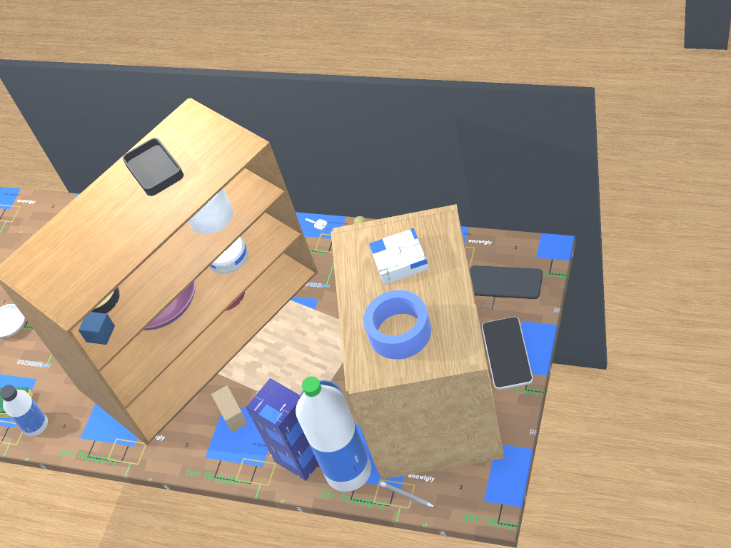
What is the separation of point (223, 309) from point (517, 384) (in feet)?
1.920

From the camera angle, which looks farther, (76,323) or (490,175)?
(490,175)

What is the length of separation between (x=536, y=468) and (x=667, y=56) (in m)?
1.569

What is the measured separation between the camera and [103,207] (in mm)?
2125

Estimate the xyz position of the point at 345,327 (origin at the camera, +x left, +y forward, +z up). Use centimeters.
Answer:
(3.5, 198.5, -9.2)

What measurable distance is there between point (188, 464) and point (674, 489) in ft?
4.460

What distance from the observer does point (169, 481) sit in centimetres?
223.0

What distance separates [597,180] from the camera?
2.593 meters

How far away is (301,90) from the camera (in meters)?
2.599

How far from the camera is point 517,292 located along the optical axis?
232.8 cm

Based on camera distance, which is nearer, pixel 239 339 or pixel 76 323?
pixel 76 323

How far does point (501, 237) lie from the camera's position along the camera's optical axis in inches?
95.60

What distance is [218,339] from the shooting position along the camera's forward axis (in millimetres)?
2402

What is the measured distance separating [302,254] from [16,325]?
0.651m

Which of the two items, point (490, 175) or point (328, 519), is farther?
point (328, 519)

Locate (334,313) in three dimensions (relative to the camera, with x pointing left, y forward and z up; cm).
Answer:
(6.4, 239.3, -8.1)

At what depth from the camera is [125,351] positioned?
2.259 meters
